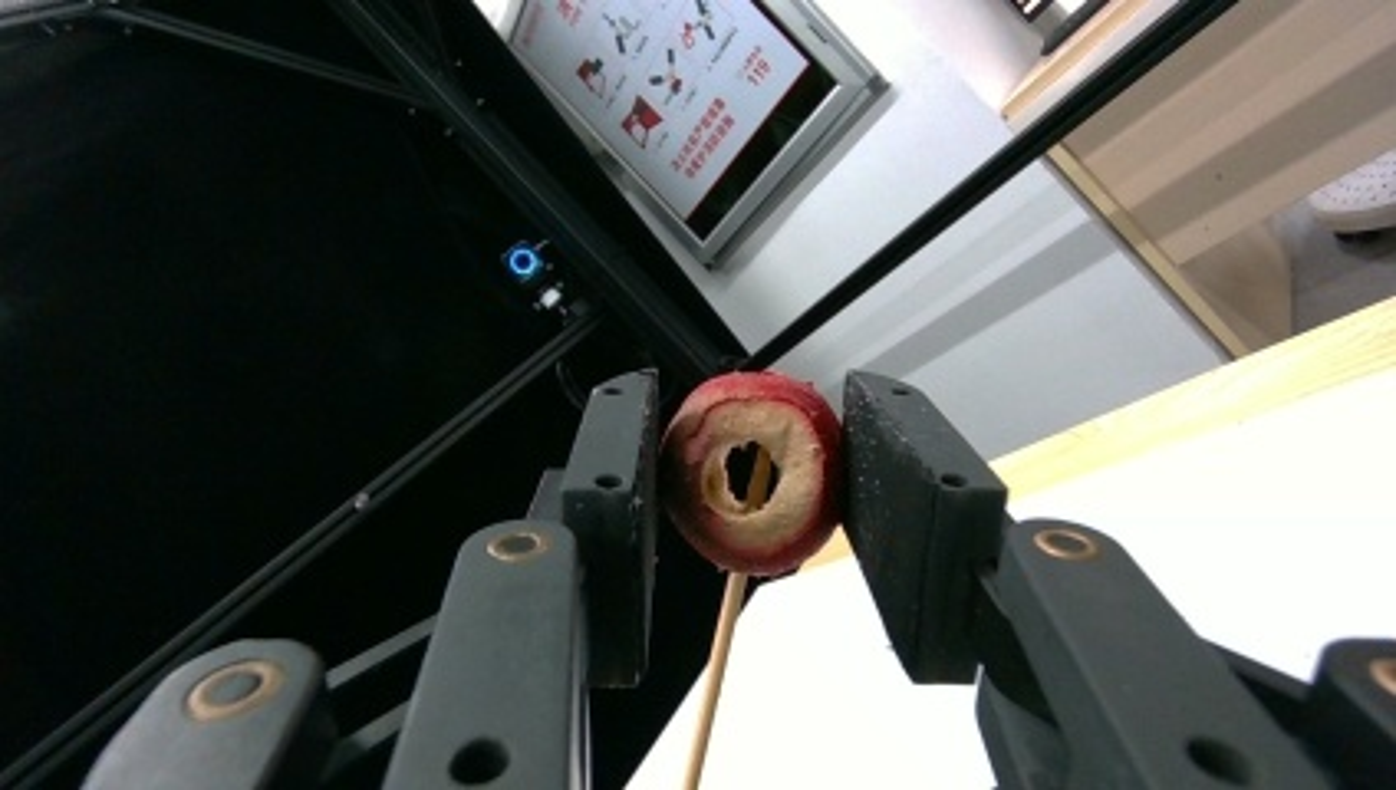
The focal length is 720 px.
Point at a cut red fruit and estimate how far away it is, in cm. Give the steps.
Pixel: (749, 413)
Endpoints: (750, 373), (750, 574)
Size in the image = 574 - 373 = 201 px
Actual size: about 3.0 cm
Depth = focal length * actual size / size in the image = 720 * 3.0 / 201 = 10.7 cm
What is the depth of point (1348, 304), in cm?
144.4
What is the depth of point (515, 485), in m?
1.456
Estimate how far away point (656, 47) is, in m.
1.644
